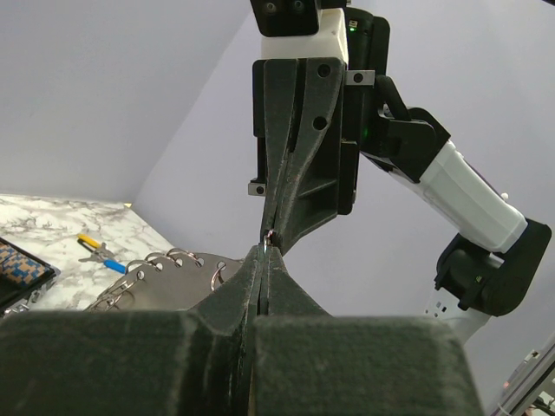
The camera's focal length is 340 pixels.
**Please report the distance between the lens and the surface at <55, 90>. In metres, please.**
0.613

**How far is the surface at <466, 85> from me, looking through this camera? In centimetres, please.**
74.7

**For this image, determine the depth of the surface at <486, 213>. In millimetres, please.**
387

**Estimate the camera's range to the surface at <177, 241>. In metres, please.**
0.953

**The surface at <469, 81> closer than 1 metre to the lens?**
Yes

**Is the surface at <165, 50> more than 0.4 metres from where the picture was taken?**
Yes

